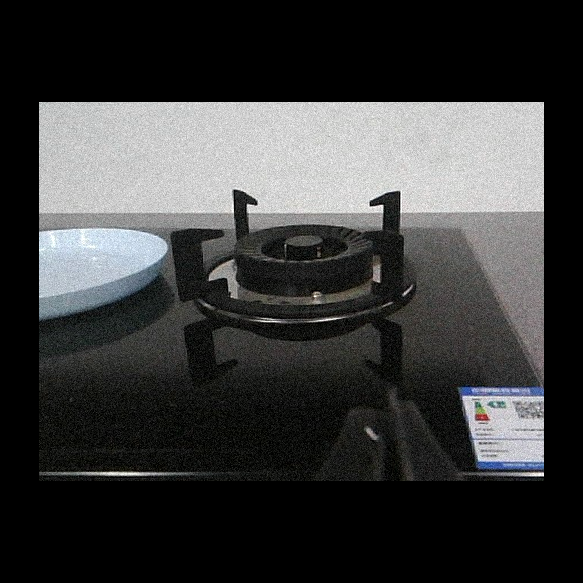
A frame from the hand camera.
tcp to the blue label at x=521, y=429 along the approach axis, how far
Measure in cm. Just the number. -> 12.9
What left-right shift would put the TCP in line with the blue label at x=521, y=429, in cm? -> 6.6 right
